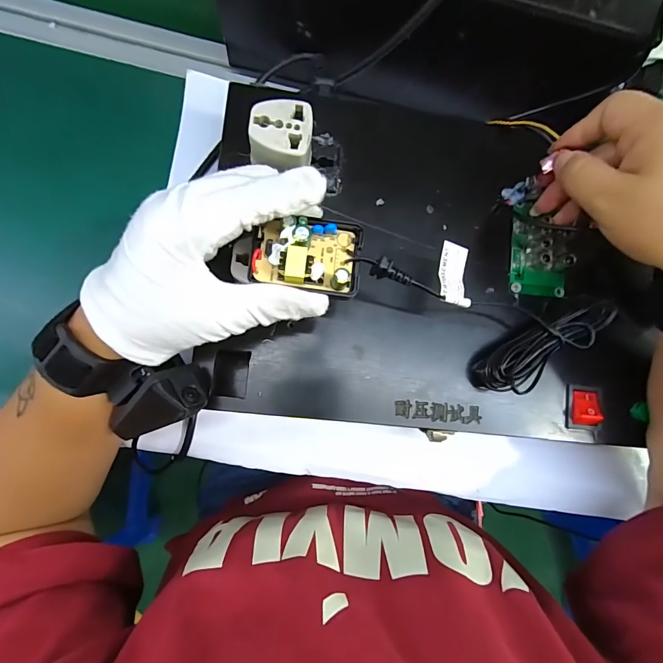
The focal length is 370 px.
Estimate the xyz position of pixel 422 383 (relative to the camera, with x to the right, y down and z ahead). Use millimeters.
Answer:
(62, 36, 255)

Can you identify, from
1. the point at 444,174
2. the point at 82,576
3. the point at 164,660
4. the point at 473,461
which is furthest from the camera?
the point at 473,461

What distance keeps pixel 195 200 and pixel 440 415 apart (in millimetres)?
197

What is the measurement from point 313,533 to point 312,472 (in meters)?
0.052

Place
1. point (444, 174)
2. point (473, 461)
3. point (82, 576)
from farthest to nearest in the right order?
1. point (473, 461)
2. point (444, 174)
3. point (82, 576)

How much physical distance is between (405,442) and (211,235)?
224 millimetres

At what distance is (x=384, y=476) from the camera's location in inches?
11.79

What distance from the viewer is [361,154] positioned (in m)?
0.276

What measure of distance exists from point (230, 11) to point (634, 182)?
0.296 meters

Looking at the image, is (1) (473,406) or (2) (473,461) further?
(2) (473,461)

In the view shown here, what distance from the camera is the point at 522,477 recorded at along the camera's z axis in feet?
1.014

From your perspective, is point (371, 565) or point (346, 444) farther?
point (346, 444)

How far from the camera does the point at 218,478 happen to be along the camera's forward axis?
480 mm

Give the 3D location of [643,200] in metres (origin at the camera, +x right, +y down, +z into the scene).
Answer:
(0.157, -0.065, 0.195)

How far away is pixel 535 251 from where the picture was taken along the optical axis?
0.893 ft

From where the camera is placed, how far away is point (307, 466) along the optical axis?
296 millimetres

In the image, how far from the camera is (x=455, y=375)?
25.7cm

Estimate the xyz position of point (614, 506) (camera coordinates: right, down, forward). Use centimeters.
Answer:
(23.4, 14.6, 30.5)

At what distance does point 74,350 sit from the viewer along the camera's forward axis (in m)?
0.188

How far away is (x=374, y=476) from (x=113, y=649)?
19.5 cm

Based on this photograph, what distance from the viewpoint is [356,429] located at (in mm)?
302

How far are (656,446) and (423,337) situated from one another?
0.564ft

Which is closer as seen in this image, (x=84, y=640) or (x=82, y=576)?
(x=84, y=640)
